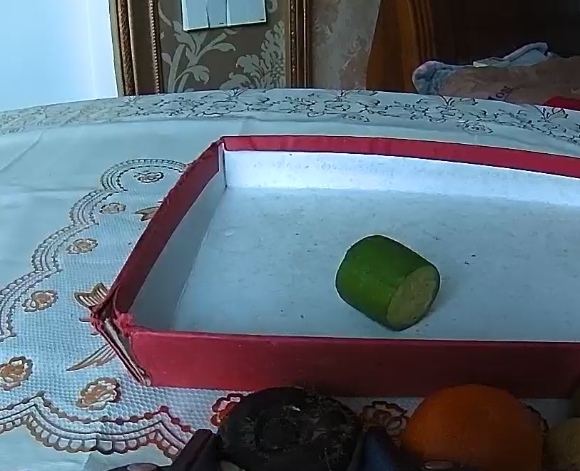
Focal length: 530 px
What's the camera depth reading for point (200, 462) in millimetres? A rough figure will do. Write numbers in words.

one hundred seventeen millimetres

depth of point (579, 40)
I need it in millimetres. A rough figure will do. Write numbers in words.

one thousand eight hundred fifty-three millimetres

Let me know the depth of point (229, 158). I need it in millimetres. A rough figure will do. Write numbers in words.

three hundred forty millimetres

Point (375, 288) or point (478, 440), farther from camera?

point (375, 288)

What is the depth value of point (145, 99) in millimetres? A rough figure will do. Write numbers in words.

six hundred thirteen millimetres

